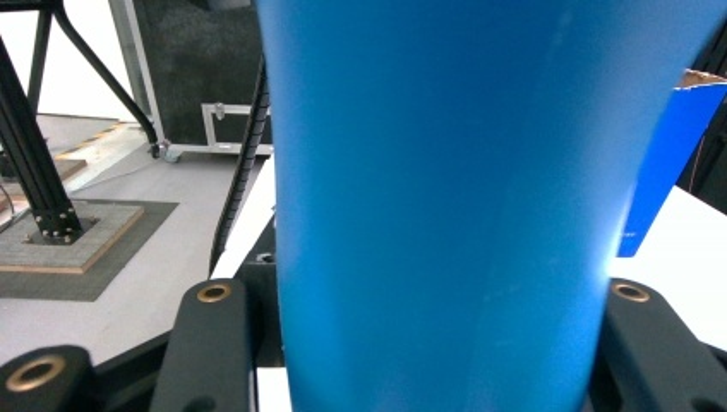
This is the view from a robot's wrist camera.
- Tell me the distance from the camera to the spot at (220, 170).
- 76.1in
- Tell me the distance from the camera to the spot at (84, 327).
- 41.2in
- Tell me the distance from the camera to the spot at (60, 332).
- 40.4in
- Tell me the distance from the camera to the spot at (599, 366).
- 2.6in
